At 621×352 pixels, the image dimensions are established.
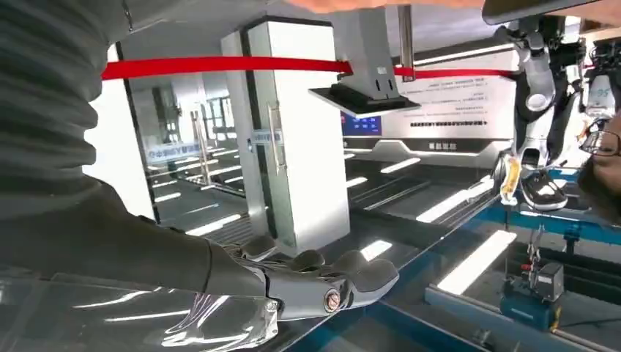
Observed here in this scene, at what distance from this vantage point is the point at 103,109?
9.027 ft

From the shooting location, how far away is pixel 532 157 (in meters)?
1.634

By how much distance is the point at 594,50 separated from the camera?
10.566ft
